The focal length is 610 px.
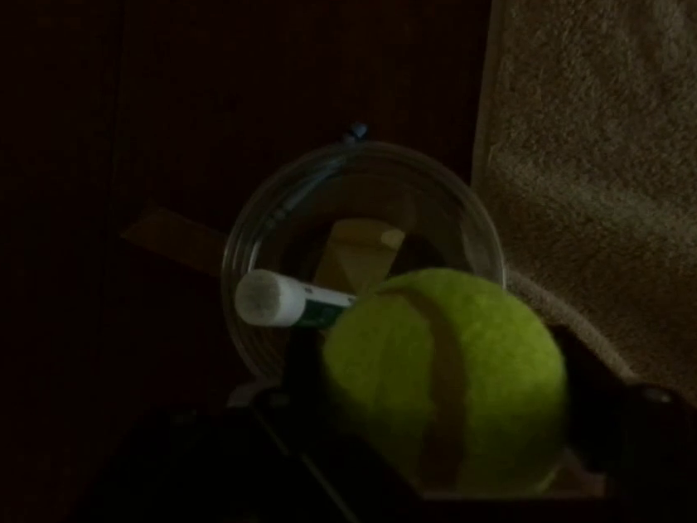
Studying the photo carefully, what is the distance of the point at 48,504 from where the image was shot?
0.30 m

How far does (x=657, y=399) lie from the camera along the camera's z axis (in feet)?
0.40

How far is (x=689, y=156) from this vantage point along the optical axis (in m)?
0.31

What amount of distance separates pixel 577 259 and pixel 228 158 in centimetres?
18.1

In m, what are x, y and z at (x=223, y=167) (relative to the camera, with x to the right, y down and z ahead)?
(-0.065, -0.049, 0.313)

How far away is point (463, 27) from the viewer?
1.036 feet

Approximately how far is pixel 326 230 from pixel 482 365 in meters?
0.16

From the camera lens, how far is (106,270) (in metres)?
0.31

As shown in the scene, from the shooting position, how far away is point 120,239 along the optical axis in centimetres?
31.1

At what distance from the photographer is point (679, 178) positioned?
0.31m

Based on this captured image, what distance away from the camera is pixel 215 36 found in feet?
1.05

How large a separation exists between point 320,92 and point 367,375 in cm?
21.4

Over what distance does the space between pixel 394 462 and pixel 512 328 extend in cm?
3.9

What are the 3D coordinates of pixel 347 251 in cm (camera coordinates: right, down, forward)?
(-0.1, -0.4, 27.6)

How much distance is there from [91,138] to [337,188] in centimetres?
14.0

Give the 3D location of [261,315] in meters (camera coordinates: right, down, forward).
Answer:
(-0.029, 0.018, 0.199)

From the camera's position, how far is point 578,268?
302mm

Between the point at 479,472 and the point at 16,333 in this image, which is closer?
the point at 479,472

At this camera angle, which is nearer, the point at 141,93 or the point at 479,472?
the point at 479,472

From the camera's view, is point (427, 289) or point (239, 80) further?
point (239, 80)

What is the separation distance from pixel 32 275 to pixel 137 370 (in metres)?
0.07
